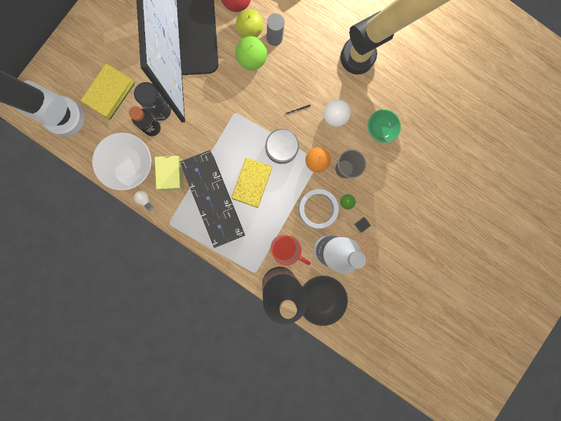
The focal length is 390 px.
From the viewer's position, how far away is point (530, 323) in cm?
102.1

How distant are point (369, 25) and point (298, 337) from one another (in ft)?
4.63

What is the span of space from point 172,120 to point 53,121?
0.867 ft

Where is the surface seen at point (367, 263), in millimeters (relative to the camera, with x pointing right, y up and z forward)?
(224, -137, 1001)

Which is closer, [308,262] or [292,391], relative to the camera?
[308,262]

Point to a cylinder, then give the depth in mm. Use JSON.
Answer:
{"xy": [275, 29], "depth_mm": 936}

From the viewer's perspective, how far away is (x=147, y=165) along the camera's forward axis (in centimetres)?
96.8

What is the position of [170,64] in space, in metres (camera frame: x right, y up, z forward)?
(-0.223, 0.295, 0.781)

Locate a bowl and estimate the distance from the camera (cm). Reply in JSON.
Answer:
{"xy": [383, 125], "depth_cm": 101.8}

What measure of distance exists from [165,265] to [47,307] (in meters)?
0.56

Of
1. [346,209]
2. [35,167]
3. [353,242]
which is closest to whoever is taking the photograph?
[353,242]

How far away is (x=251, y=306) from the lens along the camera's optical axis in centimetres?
182.4

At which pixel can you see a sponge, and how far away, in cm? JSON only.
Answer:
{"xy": [252, 182], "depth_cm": 97.0}

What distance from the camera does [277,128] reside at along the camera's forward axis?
3.304 ft

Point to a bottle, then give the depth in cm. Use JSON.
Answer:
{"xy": [283, 296], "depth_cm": 71.3}

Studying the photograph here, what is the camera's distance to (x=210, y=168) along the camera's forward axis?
921 mm

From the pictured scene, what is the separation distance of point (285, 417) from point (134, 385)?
0.71 m

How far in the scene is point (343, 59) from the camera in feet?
3.26

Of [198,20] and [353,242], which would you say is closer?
[353,242]

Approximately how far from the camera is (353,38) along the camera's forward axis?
906mm

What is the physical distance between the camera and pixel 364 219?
99.0cm
